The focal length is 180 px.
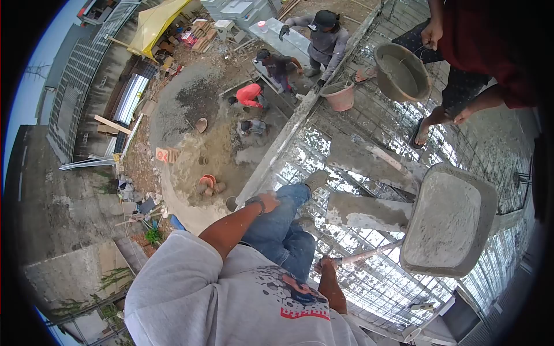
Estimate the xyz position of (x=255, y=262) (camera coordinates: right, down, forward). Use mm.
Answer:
(-60, 238, 449)

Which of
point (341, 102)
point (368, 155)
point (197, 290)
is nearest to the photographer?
point (197, 290)

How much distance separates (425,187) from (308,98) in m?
1.28

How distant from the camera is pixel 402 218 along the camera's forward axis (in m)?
1.09

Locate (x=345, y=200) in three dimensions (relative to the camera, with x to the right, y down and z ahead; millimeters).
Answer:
(478, 167, 1181)

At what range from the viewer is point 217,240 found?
1.229 ft

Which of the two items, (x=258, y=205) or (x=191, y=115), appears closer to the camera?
(x=258, y=205)

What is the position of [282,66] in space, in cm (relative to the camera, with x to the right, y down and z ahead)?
(8.4, -173.7, 241.9)

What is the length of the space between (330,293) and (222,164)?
457.7cm

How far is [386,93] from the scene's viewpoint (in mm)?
640

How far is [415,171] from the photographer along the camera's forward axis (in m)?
1.03

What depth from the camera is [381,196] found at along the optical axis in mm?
1136

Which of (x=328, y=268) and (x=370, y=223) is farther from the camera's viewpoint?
(x=370, y=223)

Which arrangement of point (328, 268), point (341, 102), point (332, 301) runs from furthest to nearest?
1. point (341, 102)
2. point (328, 268)
3. point (332, 301)

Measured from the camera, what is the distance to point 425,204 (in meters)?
0.67

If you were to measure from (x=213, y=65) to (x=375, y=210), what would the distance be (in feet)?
19.90

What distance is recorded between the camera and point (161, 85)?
16.145 ft

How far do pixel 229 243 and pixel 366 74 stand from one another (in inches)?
55.35

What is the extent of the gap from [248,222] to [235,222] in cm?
6.0

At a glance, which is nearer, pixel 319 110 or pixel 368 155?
pixel 368 155

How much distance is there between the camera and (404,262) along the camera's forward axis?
0.69 metres

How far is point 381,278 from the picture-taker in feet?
3.86

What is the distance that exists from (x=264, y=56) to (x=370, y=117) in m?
1.81
